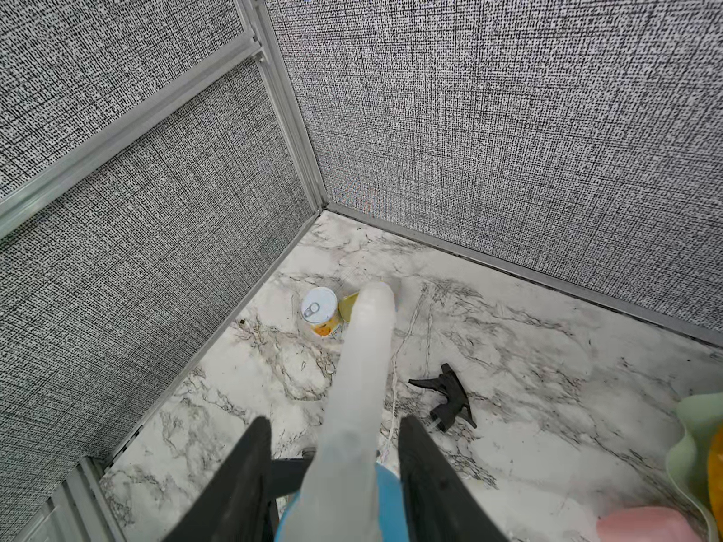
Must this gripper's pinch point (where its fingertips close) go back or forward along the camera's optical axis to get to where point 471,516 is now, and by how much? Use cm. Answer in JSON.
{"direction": "back", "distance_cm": 3.4}

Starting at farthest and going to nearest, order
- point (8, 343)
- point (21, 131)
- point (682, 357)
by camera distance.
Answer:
point (682, 357) → point (8, 343) → point (21, 131)

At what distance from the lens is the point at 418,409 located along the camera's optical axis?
0.505 meters

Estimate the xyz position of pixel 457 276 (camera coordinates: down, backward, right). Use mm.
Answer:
(10, -633, 192)

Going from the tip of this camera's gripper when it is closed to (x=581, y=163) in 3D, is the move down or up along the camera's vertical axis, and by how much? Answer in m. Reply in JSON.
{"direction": "up", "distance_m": 0.185}

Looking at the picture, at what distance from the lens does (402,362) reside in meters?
0.552

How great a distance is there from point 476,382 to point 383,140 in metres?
0.438

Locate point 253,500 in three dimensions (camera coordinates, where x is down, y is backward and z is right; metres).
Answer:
(0.054, -0.076, -0.028)

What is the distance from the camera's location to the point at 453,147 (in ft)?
1.719

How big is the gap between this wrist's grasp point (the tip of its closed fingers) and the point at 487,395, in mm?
472

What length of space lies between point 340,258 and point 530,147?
1.360 feet

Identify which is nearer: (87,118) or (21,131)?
(21,131)

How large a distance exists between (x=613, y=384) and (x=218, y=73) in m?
0.789

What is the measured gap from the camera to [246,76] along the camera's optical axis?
1.879 ft

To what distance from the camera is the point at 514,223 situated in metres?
0.564

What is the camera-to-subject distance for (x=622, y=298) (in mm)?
547

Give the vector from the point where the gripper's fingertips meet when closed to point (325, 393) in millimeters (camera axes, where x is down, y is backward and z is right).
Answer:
(155, -444, -59)

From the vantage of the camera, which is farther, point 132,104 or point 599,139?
point 132,104

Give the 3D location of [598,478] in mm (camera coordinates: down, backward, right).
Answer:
(249, -424, 302)

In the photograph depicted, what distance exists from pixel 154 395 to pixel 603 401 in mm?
818

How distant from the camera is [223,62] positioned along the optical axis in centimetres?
51.3

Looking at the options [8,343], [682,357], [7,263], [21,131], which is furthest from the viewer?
[682,357]

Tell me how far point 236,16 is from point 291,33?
0.338ft

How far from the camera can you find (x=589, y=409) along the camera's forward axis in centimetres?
46.9

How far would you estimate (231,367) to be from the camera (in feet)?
1.970

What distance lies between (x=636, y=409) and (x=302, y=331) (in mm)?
532

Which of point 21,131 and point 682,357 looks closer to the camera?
point 21,131
